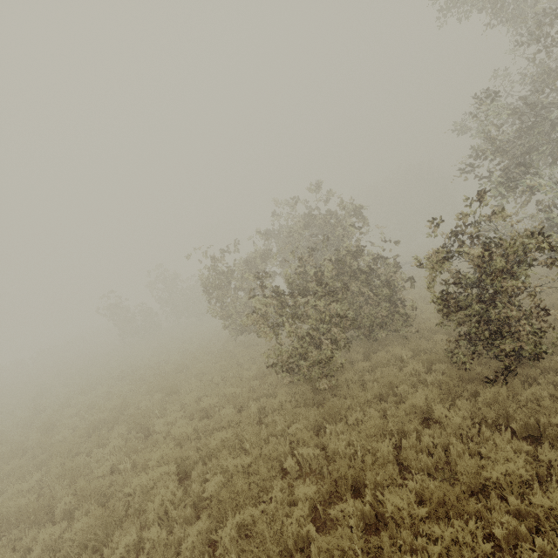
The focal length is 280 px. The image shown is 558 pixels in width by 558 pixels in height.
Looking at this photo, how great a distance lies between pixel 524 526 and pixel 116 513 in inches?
268

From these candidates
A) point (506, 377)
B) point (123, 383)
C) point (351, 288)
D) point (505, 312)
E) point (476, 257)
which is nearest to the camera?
point (476, 257)

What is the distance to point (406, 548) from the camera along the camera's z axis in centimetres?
365

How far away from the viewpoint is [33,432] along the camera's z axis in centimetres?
1089

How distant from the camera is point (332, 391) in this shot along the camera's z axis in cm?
862

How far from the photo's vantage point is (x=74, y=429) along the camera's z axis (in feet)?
35.9

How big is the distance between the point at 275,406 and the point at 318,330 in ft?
8.14

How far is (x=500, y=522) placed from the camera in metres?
3.76

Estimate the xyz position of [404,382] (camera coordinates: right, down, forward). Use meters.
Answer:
(3.44, 2.84, 7.67)

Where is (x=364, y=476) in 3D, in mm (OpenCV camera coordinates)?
(1507, 3464, 4895)

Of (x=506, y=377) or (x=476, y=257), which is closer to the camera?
(x=476, y=257)

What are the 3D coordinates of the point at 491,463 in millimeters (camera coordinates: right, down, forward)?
(3338, 2899, 4387)

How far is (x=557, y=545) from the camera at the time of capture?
10.7 ft

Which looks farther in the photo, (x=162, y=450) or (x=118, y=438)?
(x=118, y=438)

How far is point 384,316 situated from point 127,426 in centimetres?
922

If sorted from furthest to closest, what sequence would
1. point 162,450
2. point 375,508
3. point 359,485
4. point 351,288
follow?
point 351,288, point 162,450, point 359,485, point 375,508

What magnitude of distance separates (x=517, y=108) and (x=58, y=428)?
20.5m

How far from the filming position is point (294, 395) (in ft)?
27.8

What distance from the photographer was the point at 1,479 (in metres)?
8.17

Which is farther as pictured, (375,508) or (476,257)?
(476,257)

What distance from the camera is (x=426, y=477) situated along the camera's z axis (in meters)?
4.49
